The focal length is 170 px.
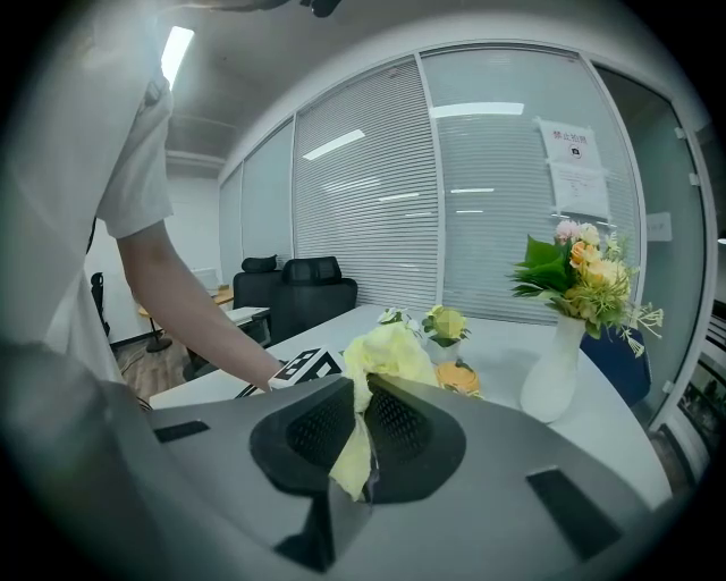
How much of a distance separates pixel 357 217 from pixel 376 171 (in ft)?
0.94

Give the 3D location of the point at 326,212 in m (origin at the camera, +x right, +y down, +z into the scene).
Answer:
(-0.240, -0.522, 1.097)

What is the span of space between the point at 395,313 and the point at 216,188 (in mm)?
3549

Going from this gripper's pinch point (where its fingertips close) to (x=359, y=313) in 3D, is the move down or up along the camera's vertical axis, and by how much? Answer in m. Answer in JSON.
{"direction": "down", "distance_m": 0.070}

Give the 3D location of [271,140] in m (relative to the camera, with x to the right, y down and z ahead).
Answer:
(-0.935, -1.558, 1.323)

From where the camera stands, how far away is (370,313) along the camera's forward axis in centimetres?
84.3

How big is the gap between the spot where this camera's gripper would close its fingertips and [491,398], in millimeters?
371

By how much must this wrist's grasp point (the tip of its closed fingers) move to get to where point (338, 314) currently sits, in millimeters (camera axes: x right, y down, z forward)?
(-122, 93, 850)

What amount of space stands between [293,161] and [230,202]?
1518 millimetres

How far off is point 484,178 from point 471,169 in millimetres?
78

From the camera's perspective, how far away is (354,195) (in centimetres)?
96.2

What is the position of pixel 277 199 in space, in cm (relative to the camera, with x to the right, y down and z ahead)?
(-76.5, -82.2, 136.3)

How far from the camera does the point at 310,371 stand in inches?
6.11

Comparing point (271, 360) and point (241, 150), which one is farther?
point (241, 150)

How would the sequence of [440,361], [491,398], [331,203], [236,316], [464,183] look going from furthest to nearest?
[331,203], [236,316], [464,183], [440,361], [491,398]

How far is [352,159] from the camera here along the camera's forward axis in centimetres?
92.0

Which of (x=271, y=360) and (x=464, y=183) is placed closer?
(x=271, y=360)

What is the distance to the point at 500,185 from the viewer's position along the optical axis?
57.3 centimetres

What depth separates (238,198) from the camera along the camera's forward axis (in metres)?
1.79

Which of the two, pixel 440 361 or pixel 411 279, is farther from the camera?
pixel 411 279

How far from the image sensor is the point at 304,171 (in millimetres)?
1143

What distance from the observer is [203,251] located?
2.11 m

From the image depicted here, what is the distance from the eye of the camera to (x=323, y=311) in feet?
3.19

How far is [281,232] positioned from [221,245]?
6.003 feet

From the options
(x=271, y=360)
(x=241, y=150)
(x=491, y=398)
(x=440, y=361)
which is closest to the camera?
(x=271, y=360)

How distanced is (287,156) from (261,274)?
1072mm

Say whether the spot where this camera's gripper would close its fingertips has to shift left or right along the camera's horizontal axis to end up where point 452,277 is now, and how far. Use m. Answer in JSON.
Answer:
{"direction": "right", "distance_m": 0.449}
